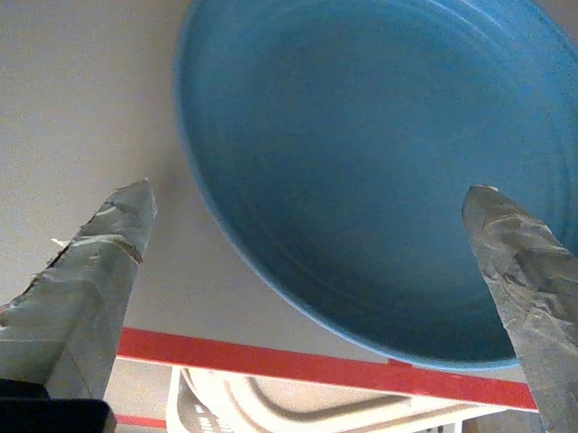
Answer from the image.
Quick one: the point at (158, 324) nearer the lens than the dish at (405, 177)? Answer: Yes.
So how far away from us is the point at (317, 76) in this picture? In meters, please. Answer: Approx. 0.182 m.
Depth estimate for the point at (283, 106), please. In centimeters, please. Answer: Approx. 17.2 cm.
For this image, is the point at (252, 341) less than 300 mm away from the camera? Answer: Yes.
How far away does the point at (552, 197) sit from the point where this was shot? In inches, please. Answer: Approx. 7.5 in.
